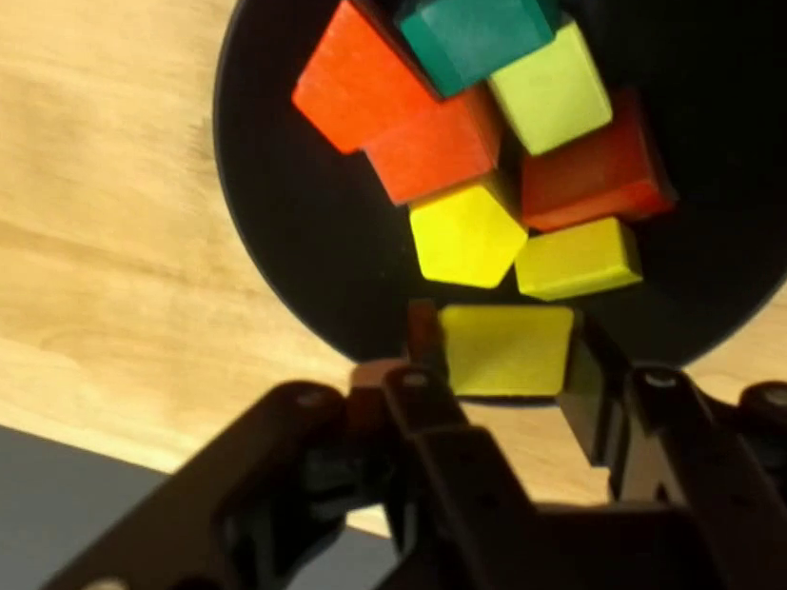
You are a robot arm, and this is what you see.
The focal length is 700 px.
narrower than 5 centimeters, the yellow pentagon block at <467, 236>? yes
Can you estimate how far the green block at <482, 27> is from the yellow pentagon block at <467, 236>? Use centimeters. The distance is about 6.8 centimeters.
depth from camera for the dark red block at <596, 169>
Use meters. Depth: 0.218 meters.
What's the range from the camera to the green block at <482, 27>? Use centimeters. The depth is 19.3 centimeters.
